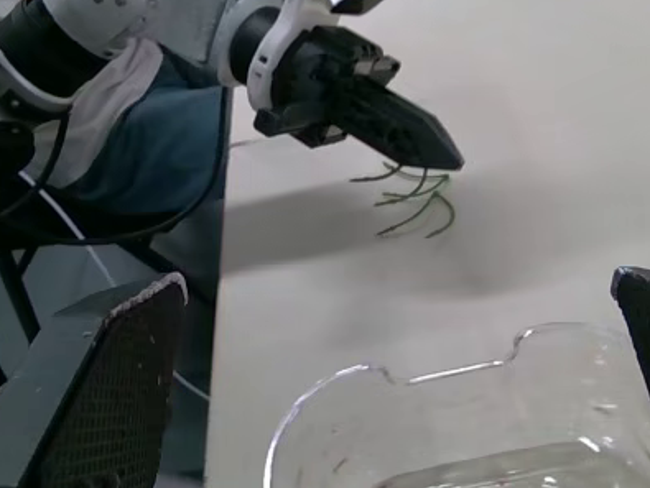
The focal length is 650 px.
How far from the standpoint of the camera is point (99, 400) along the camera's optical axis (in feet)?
0.23

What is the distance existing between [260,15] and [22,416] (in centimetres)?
32.5

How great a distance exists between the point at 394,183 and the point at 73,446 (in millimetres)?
388

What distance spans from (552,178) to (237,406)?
0.24 metres

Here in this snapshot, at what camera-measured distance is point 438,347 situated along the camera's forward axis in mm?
341

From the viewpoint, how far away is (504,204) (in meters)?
0.40

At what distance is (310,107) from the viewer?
13.67 inches

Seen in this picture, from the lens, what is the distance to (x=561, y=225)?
375 mm

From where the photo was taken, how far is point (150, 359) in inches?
3.32

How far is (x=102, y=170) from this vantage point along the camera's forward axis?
0.93 meters

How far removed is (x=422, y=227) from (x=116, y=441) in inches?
13.55

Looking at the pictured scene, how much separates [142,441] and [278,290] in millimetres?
322

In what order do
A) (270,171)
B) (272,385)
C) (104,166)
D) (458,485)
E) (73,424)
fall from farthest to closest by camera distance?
1. (104,166)
2. (270,171)
3. (272,385)
4. (458,485)
5. (73,424)

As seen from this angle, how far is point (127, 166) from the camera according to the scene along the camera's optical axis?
93.1 cm

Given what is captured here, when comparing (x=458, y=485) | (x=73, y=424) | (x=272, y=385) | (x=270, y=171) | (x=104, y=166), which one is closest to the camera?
(x=73, y=424)

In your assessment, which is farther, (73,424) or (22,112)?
(22,112)

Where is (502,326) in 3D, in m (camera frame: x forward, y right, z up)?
(0.338, 0.094, -0.044)

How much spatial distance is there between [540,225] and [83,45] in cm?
28.8

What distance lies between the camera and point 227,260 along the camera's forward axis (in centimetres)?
43.2

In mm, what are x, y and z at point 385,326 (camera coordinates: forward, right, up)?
(360, 34, -46)

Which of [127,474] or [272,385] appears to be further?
[272,385]

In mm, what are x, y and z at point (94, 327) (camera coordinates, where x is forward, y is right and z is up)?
(74, -26, -9)
